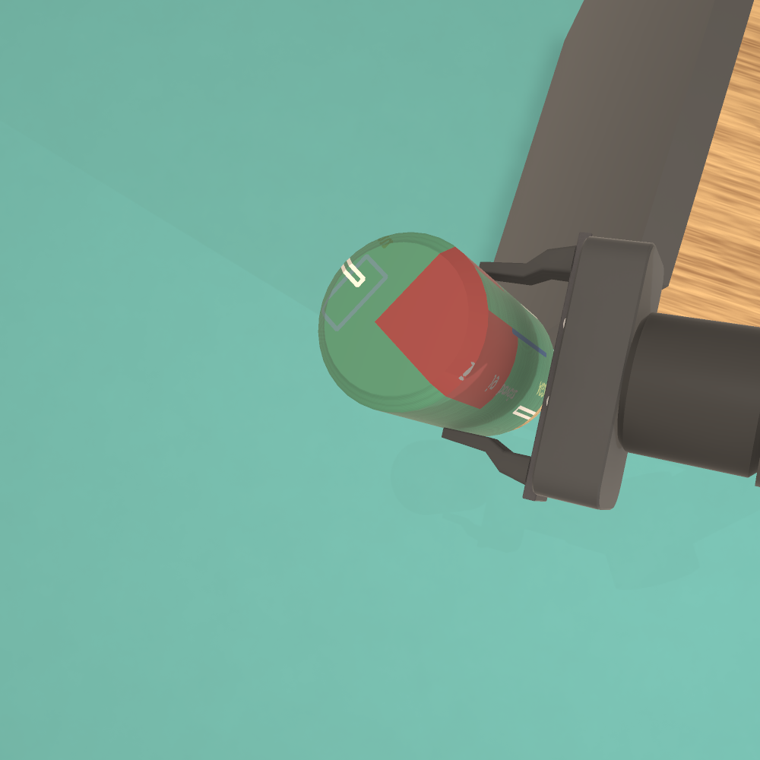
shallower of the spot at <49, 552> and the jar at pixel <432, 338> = the jar at pixel <432, 338>
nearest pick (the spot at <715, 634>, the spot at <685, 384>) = the spot at <685, 384>
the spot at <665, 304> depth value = 0.726 metres
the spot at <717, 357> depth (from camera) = 0.329 metres
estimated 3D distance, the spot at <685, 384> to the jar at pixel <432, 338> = 0.100 metres
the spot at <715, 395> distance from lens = 0.326 metres
